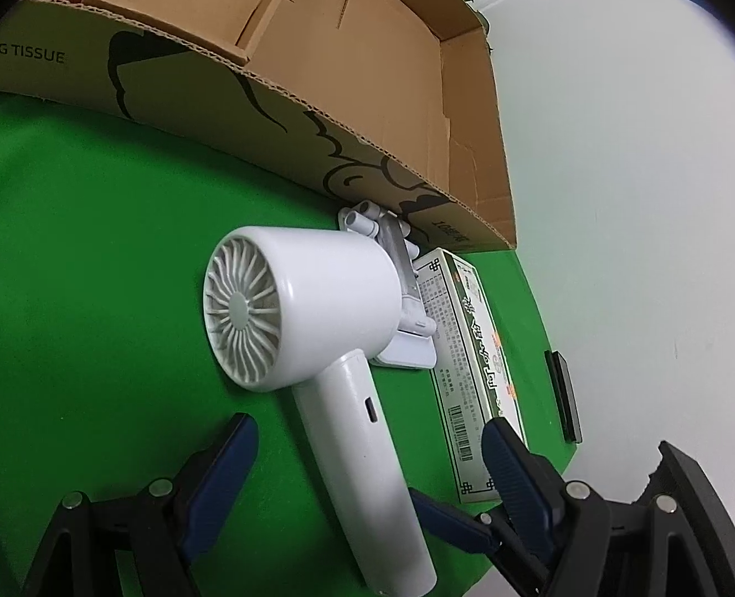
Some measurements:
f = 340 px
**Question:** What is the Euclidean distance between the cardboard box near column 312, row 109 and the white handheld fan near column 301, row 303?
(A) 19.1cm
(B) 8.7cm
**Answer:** (B)

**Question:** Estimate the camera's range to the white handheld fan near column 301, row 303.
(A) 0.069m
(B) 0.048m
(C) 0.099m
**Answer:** (C)

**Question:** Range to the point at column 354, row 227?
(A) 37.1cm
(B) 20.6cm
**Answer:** (B)

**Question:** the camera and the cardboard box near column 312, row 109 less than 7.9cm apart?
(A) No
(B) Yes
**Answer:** (A)

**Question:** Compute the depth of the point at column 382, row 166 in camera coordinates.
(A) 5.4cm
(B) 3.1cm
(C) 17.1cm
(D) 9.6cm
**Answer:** (C)

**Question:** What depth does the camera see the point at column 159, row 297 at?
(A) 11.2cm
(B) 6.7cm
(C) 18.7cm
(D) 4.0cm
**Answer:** (A)

